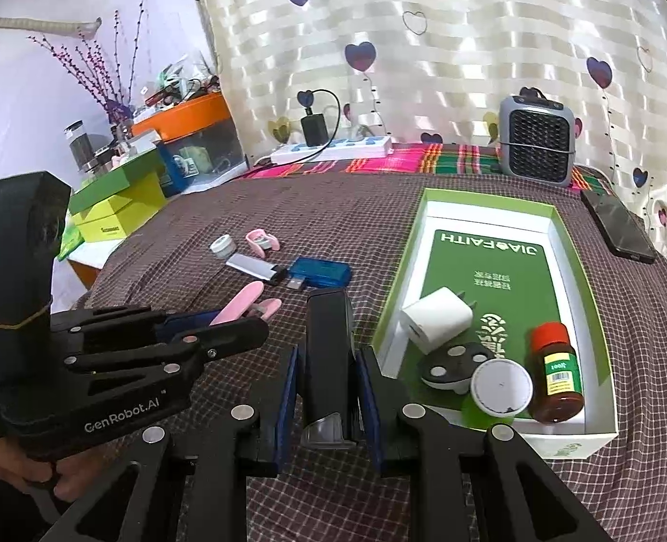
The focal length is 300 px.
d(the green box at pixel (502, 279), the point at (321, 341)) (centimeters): 18.4
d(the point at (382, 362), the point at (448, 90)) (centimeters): 53.3
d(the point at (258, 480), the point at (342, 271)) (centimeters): 17.4
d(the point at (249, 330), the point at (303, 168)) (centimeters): 47.5
